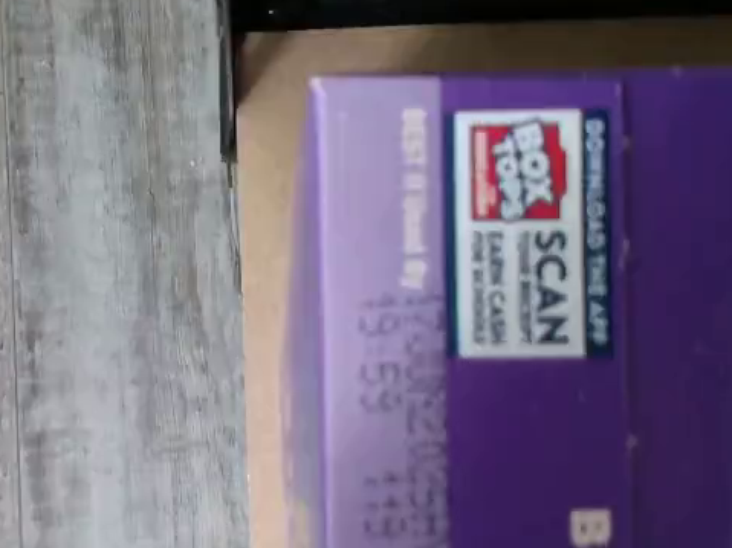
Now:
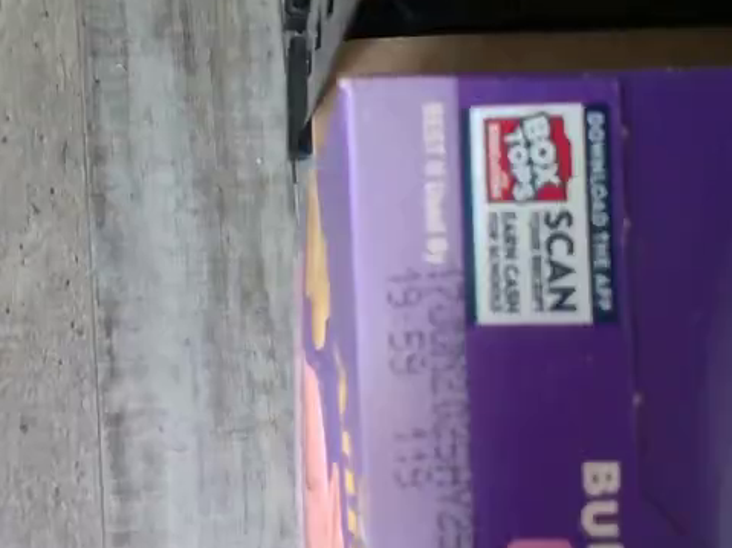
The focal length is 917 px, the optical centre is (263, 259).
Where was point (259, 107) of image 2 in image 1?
[192, 107]
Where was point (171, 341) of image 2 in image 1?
[98, 355]
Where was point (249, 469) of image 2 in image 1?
[181, 493]
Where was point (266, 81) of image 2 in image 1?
[201, 80]
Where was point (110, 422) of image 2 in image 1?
[31, 442]
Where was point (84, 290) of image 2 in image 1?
[5, 301]
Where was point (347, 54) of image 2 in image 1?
[271, 44]
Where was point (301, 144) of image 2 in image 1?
[232, 145]
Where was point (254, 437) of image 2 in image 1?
[185, 458]
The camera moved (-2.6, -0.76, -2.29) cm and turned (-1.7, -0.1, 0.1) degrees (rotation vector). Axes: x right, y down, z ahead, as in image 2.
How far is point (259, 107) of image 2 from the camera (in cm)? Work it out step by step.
Same point in image 1: (192, 107)
Lens distortion: small
Corrected for the turn = (192, 107) rotated by (1.7, 0.1, -0.1) degrees = (193, 79)
Parallax in x = 193 − 259 = -66 px
Pixels from centre = 193 − 263 = -70 px
Depth = (focal length × move right − pixels from centre × move ahead) ÷ parallax = (917 × (-2.6) − (-70) × (-2.29)) ÷ (-66) = (-2384.2 − 160.3) ÷ (-66) = -2544.5 ÷ (-66) = 38.6 cm
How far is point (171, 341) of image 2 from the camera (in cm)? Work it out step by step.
Same point in image 1: (98, 355)
Lens distortion: small
Corrected for the turn = (98, 355) rotated by (1.7, 0.1, -0.1) degrees = (100, 328)
Parallax in x = 100 − 171 = -71 px
Pixels from centre = 100 − 263 = -163 px
Depth = (focal length × move right − pixels from centre × move ahead) ÷ parallax = (917 × (-2.6) − (-163) × (-2.29)) ÷ (-71) = (-2384.2 − 373.27) ÷ (-71) = -2757.47 ÷ (-71) = 38.8 cm
